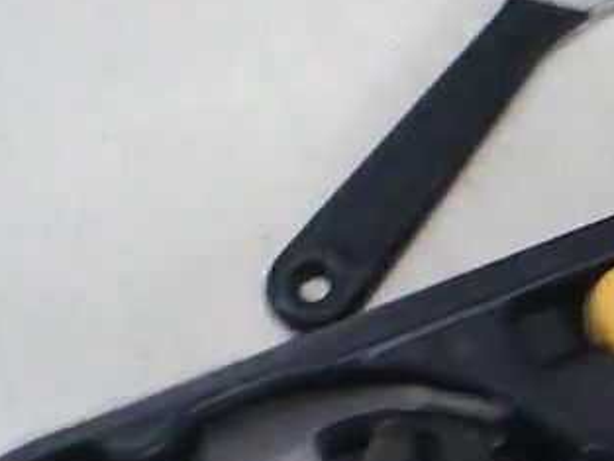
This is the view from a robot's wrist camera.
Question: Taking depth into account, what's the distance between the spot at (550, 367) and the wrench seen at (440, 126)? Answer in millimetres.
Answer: 82 millimetres

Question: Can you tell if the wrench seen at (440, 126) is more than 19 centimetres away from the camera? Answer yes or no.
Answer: Yes

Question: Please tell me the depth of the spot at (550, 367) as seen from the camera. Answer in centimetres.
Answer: Roughly 21.7 centimetres.

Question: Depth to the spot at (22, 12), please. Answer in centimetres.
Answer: The spot at (22, 12) sits about 29.3 centimetres away.

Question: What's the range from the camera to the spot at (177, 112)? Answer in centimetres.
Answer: The camera is 27.8 centimetres from the spot at (177, 112).

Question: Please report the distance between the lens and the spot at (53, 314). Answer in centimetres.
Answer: Roughly 24.9 centimetres.

